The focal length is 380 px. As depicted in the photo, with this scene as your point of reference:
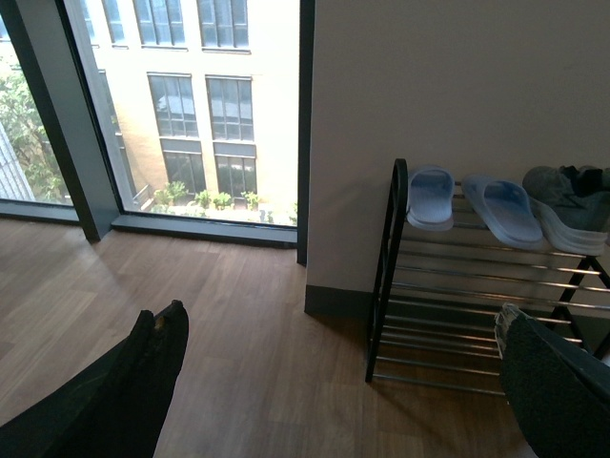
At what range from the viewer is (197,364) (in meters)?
0.957

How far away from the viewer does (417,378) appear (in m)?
0.935

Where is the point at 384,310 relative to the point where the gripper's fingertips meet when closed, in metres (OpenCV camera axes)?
(0.170, 0.150, 0.747)

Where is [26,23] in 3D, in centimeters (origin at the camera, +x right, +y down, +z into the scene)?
(-83.1, -62.8, 112.8)

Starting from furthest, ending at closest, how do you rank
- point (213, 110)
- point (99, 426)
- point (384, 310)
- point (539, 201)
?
point (213, 110)
point (384, 310)
point (539, 201)
point (99, 426)

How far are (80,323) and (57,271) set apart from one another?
29.7 cm

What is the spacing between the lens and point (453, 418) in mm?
855

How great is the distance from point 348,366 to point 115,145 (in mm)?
1220

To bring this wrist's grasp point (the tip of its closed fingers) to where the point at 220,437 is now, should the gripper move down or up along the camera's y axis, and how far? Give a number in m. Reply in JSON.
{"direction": "down", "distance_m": 0.417}

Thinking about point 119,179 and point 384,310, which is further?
point 119,179

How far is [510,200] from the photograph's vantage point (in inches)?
27.72

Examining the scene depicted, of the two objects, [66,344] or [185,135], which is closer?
[66,344]

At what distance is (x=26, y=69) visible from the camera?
1195mm

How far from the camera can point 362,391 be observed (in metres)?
0.904

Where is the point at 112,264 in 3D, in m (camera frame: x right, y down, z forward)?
(-0.652, 0.105, 1.288)

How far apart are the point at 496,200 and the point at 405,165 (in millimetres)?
179

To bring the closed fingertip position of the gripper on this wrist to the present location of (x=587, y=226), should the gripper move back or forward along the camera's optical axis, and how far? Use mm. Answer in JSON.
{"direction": "forward", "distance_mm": 511}

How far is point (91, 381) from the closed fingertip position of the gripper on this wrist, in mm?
58

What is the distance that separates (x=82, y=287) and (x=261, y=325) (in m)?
0.601

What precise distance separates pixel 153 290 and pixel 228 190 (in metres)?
0.537

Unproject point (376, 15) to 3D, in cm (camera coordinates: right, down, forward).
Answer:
(12.5, -37.7, 65.3)

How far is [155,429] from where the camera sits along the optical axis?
83 mm

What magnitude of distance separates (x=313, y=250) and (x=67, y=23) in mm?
1119

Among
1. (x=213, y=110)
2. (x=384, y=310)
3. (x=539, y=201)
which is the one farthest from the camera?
(x=213, y=110)

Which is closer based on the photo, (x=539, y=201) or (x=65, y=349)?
(x=539, y=201)

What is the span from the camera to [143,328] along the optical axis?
0.280 feet

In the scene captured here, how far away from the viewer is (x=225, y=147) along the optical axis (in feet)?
4.767
